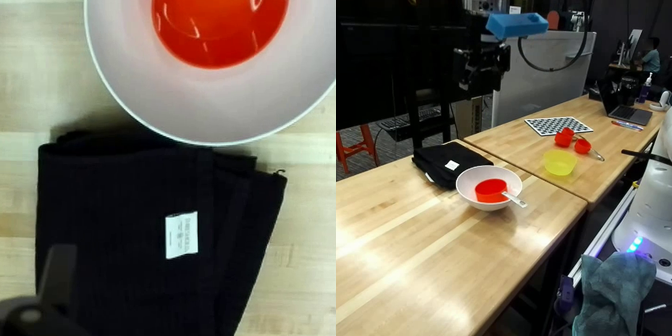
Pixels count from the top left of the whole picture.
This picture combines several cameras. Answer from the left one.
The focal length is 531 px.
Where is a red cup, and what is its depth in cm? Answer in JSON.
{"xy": [218, 6], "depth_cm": 36.8}
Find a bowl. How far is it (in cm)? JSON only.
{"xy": [185, 109], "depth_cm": 39.9}
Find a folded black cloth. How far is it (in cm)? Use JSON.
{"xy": [111, 241], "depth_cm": 44.7}
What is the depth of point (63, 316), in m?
0.117
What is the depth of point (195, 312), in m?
0.473
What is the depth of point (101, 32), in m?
0.360
